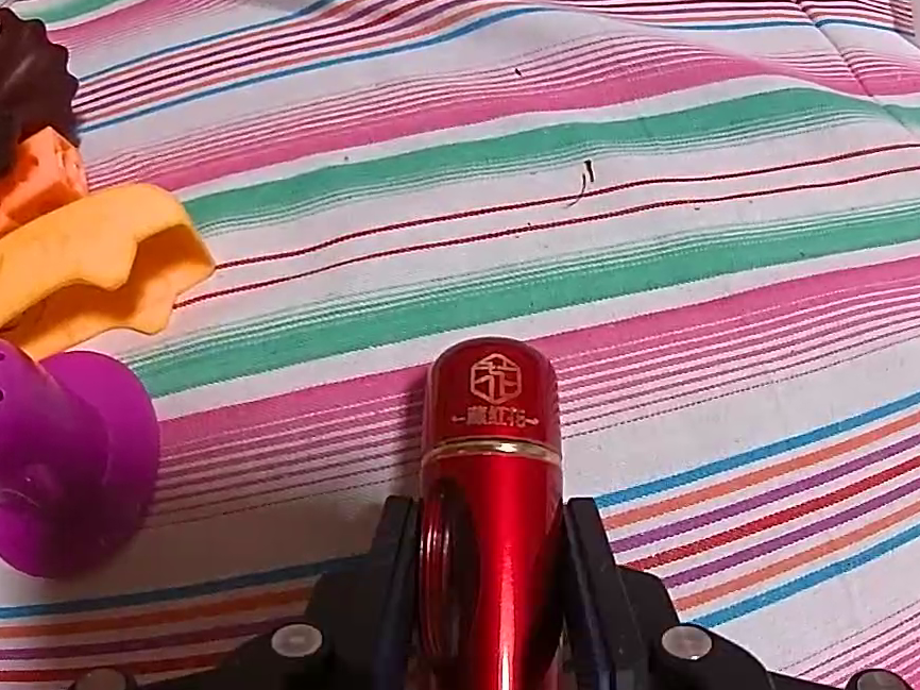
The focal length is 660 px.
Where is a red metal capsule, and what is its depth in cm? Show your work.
Pixel: (492, 527)
Endpoints: (420, 535), (560, 539)
Size in the image = √((560 − 420)² + (539 − 535)²) = 140 px
True size ≈ 2.4 cm
Distance from the camera = focal length × true size / size in the image = 660 × 2.4 / 140 = 11.3 cm
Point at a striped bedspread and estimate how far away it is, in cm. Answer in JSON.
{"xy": [598, 49], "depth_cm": 18.7}
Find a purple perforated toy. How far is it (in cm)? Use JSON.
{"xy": [40, 453], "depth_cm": 10.5}
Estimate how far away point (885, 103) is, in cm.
19.1
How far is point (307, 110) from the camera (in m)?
0.178
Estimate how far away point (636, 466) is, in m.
0.134
